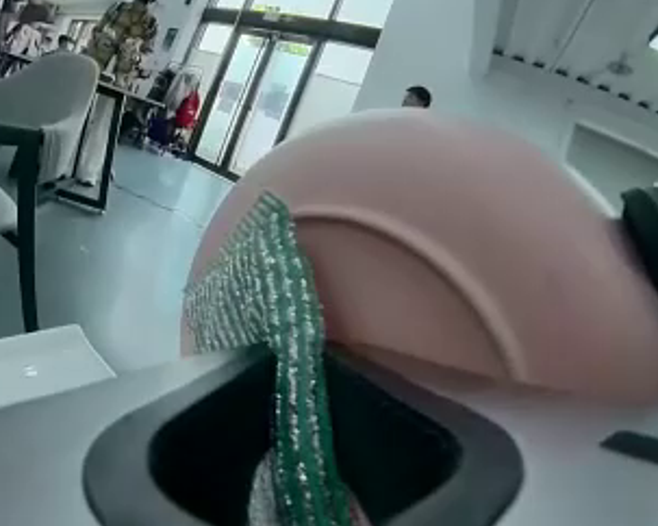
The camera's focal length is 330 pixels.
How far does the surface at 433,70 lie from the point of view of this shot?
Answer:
Roughly 3.071 m.
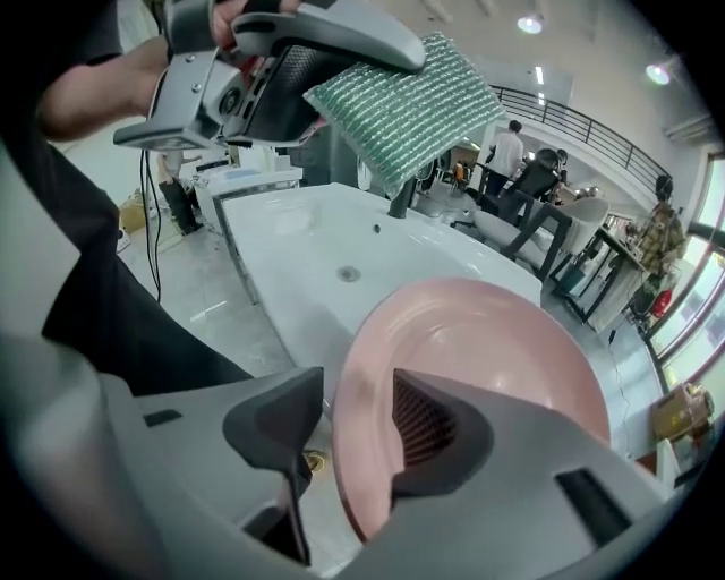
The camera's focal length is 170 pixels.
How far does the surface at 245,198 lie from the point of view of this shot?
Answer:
Roughly 0.396 m.
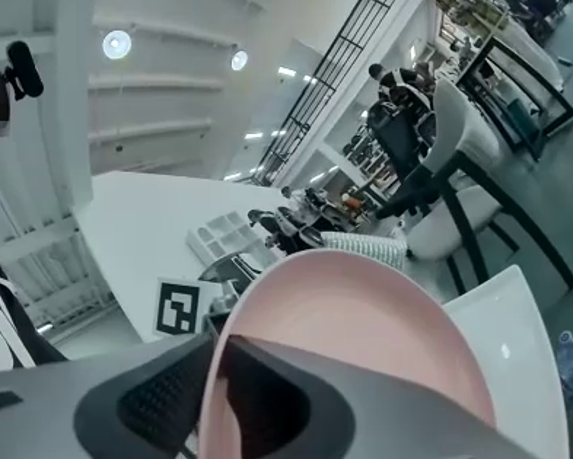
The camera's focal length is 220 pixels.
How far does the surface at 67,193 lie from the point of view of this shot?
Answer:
Roughly 1.289 m.
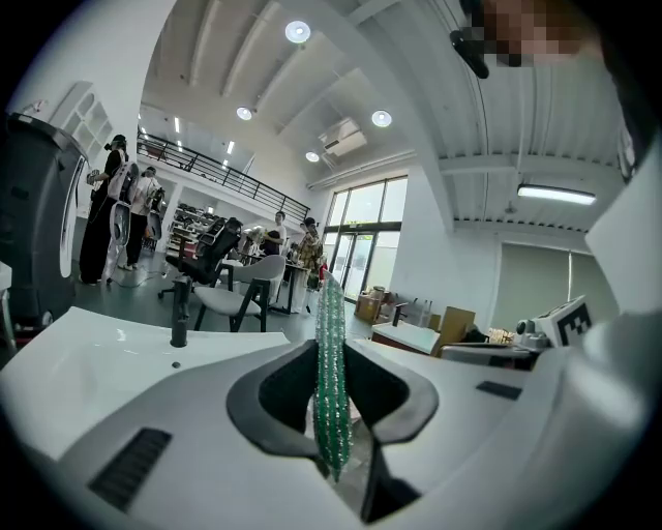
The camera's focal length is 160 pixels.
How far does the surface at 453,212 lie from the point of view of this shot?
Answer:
Roughly 2.616 m.
